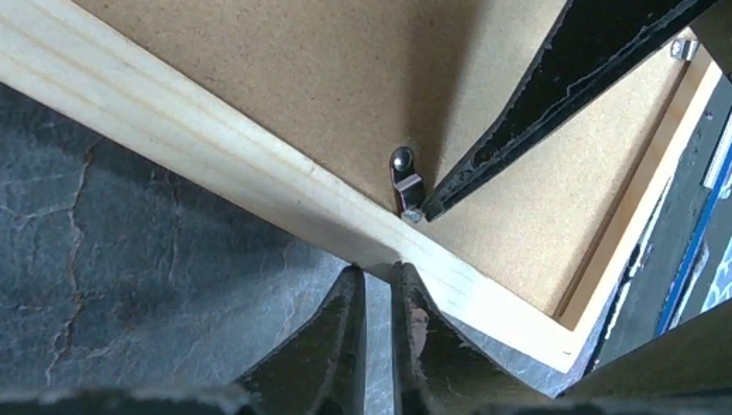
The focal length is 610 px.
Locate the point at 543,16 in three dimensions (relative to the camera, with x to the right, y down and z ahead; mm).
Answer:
(50, -54, 169)

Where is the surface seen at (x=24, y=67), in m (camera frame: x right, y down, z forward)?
(-0.049, -0.020, 0.089)

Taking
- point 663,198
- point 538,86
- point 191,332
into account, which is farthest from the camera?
point 663,198

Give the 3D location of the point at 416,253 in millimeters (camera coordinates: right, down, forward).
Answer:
(13, 11, 152)

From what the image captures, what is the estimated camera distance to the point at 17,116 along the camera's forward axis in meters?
0.104

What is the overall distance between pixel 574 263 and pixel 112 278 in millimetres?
165

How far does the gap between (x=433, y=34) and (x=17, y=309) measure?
10.5 cm

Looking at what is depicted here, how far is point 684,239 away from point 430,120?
23.3 centimetres

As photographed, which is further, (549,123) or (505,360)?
(505,360)

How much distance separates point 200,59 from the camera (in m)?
0.111

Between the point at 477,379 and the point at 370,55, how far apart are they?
0.262ft

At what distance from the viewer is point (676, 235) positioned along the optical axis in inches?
12.32

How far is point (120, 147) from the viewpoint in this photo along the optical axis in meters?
0.118

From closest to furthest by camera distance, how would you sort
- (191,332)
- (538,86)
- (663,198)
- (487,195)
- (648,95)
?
(538,86) < (191,332) < (487,195) < (648,95) < (663,198)

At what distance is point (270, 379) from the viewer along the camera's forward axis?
82mm

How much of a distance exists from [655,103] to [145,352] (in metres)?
0.198

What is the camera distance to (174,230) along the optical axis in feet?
0.426

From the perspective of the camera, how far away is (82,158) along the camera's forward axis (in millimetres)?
114

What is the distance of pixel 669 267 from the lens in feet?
1.052

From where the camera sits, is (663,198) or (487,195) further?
(663,198)

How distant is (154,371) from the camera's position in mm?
138

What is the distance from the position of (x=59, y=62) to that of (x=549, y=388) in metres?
0.246

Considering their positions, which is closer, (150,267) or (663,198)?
(150,267)
